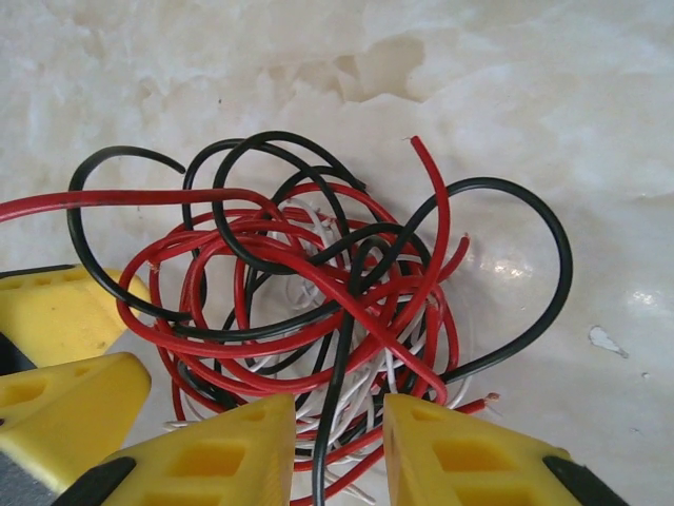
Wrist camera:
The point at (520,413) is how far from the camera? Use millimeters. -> Somewhere near 140 mm.
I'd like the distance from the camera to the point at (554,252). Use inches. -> Depth: 5 in.
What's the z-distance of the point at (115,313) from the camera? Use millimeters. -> Roughly 178 mm from the viewpoint.
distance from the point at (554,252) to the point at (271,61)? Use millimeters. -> approx 150 mm
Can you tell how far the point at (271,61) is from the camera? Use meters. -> 0.20 m from the camera.
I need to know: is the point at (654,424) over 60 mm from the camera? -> Yes.
